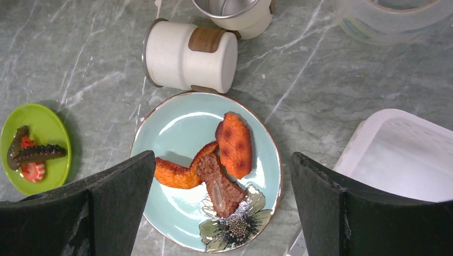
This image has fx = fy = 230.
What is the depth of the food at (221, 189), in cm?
26.8
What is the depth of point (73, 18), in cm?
35.4
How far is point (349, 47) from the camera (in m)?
0.251
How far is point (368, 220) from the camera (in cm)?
6.3
